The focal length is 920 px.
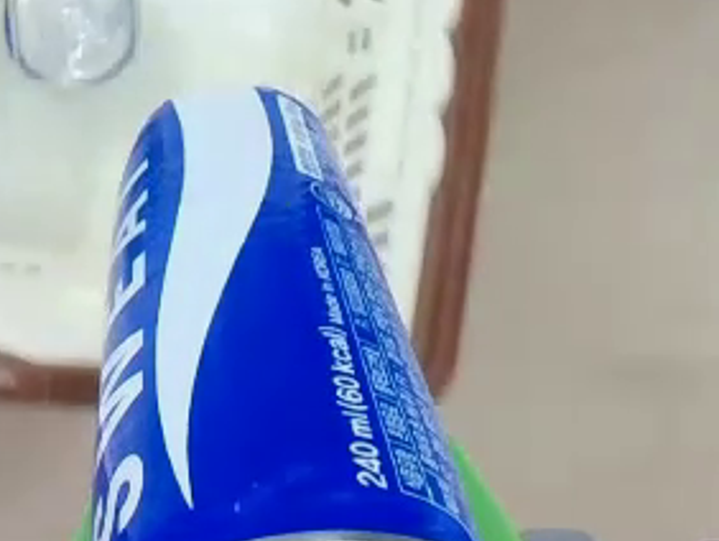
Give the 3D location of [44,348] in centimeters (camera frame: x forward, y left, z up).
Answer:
(30.8, 10.8, -2.8)

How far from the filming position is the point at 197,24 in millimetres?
451

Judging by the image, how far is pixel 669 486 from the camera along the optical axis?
666 millimetres

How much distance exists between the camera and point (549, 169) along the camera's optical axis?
1.850 feet

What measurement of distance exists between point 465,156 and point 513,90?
24.9 centimetres

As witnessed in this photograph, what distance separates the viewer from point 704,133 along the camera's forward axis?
0.61 metres

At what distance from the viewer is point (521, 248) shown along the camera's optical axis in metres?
0.56

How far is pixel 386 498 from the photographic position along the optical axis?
115 millimetres

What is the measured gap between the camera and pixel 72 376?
0.974 ft

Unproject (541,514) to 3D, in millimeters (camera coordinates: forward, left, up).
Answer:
(616, -128, -166)

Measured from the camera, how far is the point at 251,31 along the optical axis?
0.46m

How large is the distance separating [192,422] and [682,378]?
587 millimetres

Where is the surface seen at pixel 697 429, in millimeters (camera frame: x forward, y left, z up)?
(666, -257, -121)

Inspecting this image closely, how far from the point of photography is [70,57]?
1.047 ft

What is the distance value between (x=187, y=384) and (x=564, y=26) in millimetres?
477
